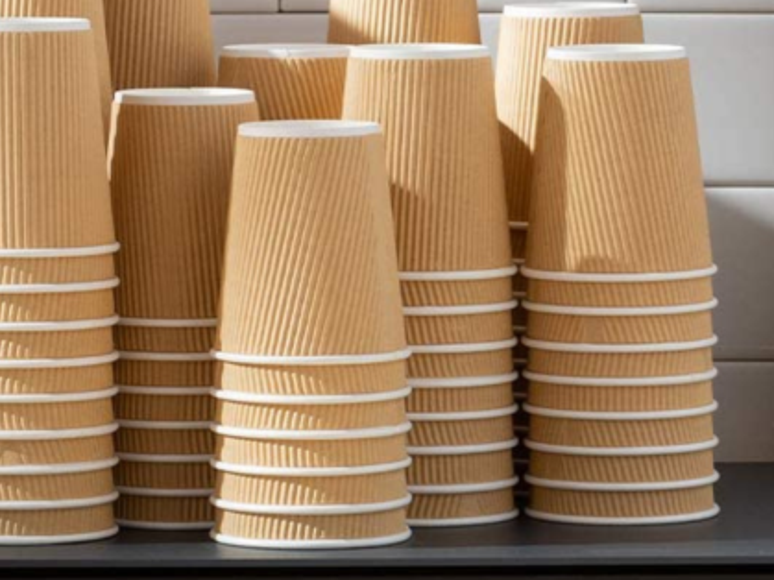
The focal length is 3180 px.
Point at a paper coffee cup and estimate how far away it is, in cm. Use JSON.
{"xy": [172, 196], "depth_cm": 149.7}
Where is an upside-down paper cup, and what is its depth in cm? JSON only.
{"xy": [311, 248], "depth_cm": 143.7}
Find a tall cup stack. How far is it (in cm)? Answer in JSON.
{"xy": [17, 292], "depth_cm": 145.8}
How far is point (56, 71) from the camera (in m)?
1.45
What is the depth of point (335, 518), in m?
1.46
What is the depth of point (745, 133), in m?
1.74
